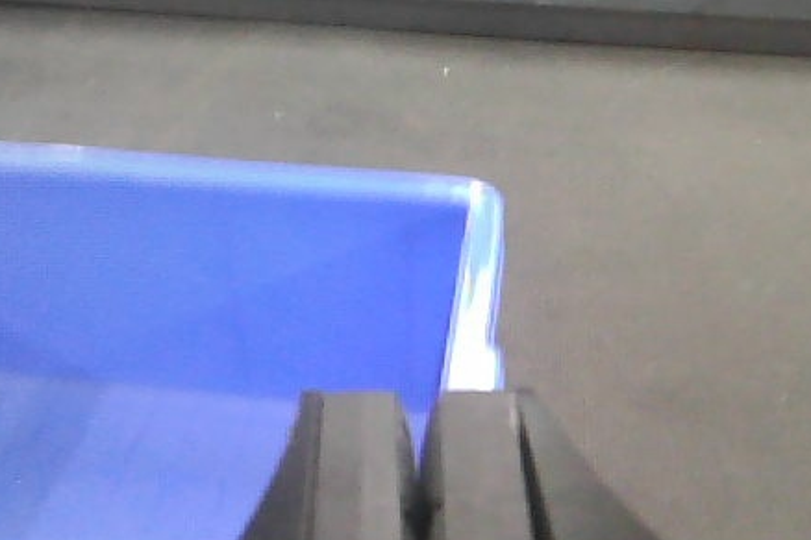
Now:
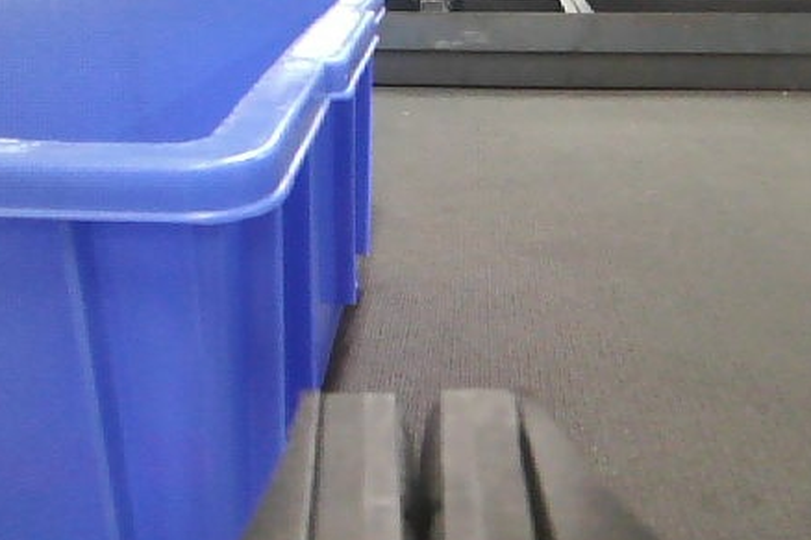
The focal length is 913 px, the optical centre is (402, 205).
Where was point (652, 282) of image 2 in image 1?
[766, 480]
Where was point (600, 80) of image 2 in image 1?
[723, 44]
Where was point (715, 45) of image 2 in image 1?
out of view
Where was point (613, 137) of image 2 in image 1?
[733, 165]
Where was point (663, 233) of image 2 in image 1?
[781, 379]
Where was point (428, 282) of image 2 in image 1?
hidden
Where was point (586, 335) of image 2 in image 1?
out of view
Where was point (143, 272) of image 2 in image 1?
out of view
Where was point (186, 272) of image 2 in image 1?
out of view
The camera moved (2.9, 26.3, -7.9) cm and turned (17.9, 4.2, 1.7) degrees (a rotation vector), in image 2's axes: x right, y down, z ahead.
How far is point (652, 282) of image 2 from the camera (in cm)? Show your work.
Match in image 1: (766, 480)
Lens distortion: small
Without the rotation = (766, 480) rotated by (-17.9, -4.2, -1.7) degrees = (754, 809)
Disparity in y = 809 - 282 = 527 px
Pixels from centre = 809 - 205 = 604 px
Depth = (focal length * move down - pixels from centre * move ahead) / disparity = (913 * 26.3 - 604 * (-7.9)) / 527 = (24011.9 - (-4771.6)) / 527 = 28783.5 / 527 = 54.6 cm
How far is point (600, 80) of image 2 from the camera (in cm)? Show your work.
Match in image 1: (723, 44)
Lens distortion: small
Without the rotation = (723, 44) rotated by (-17.9, -4.2, -1.7) degrees = (647, 324)
Disparity in y = 324 - 80 = 244 px
Pixels from centre = 324 - 205 = 119 px
Depth = (focal length * move down - pixels from centre * move ahead) / disparity = (913 * 26.3 - 119 * (-7.9)) / 244 = (24011.9 - (-940.1)) / 244 = 24952 / 244 = 102.3 cm
